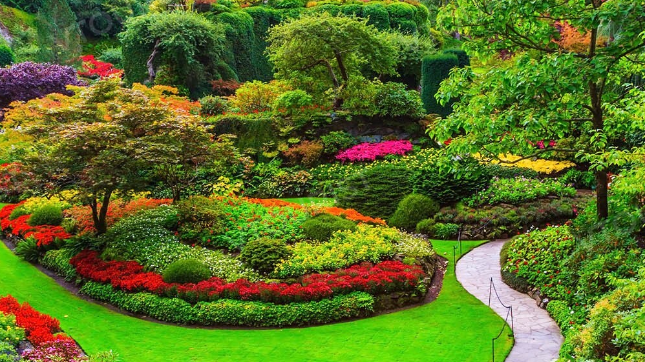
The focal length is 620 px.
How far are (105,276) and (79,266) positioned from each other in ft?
3.30

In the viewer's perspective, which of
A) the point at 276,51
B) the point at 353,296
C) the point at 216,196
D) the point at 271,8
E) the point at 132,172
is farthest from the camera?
the point at 271,8

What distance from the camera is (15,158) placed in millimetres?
13721

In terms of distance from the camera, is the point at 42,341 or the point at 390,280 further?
the point at 390,280

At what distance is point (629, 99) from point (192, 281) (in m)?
7.89

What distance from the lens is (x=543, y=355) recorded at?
8.78 meters

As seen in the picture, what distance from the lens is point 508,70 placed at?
10306mm

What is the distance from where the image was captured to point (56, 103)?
15437 millimetres

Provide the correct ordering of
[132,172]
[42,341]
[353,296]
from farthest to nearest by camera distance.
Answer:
[132,172]
[353,296]
[42,341]

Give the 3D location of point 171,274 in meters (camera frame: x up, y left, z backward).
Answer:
(-1.79, 2.89, -11.62)

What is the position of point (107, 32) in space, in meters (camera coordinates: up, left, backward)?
(11.36, 16.51, -46.99)

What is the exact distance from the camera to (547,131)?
33.4 feet

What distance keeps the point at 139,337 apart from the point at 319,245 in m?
4.40

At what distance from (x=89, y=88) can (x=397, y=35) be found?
17130 mm

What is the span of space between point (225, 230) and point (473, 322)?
6.36 meters

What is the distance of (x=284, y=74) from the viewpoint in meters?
23.1

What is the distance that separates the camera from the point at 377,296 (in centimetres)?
1117

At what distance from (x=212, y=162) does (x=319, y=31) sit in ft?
28.5

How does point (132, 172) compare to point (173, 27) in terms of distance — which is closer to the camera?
point (132, 172)

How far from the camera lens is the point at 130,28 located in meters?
26.8

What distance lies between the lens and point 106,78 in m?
15.1

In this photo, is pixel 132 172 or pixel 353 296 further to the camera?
pixel 132 172

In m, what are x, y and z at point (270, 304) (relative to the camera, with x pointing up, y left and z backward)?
(-2.19, 0.94, -10.87)
